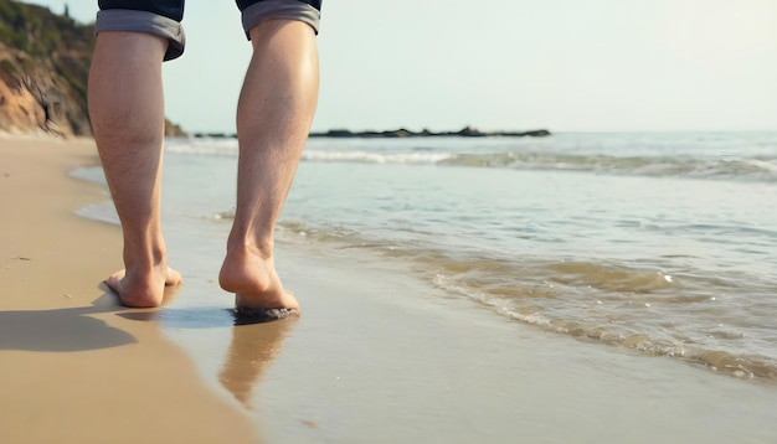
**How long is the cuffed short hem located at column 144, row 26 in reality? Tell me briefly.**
Somewhere around 0.13 m.

